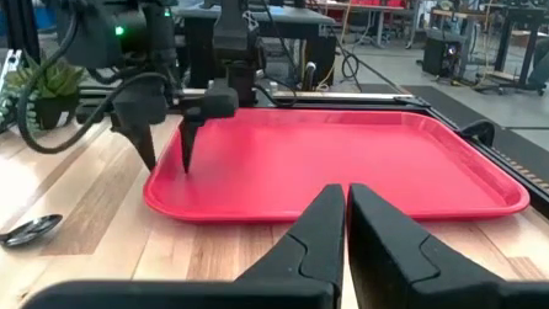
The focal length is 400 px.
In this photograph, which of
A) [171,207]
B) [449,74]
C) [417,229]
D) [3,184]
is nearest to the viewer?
[417,229]

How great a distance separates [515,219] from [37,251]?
19.46 inches

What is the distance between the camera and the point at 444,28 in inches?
200.58

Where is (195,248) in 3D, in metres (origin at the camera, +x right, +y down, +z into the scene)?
(-0.073, 0.087, 0.388)

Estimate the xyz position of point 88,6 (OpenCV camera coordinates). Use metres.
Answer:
(-0.168, -0.134, 0.369)

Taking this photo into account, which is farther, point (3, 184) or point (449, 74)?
point (449, 74)

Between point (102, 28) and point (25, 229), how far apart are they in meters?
0.198

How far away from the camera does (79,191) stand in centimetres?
48.1

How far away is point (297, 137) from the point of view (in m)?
0.657

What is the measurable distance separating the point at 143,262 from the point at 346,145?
0.366m

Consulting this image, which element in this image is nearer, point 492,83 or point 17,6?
point 17,6

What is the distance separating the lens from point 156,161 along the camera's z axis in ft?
1.809

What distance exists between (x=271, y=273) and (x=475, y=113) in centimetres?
397.7

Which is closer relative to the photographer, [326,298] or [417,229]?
[326,298]

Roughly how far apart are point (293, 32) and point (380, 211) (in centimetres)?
111.5

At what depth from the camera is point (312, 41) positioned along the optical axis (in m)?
1.287

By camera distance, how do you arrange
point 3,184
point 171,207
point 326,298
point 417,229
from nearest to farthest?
point 326,298 < point 417,229 < point 171,207 < point 3,184

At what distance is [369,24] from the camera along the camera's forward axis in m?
5.172

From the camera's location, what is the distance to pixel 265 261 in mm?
65

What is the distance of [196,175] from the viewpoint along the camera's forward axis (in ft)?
1.710

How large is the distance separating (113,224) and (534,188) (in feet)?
1.615

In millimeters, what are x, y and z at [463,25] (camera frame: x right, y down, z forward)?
(2459, -1680, 4939)

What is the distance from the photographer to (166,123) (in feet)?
2.281
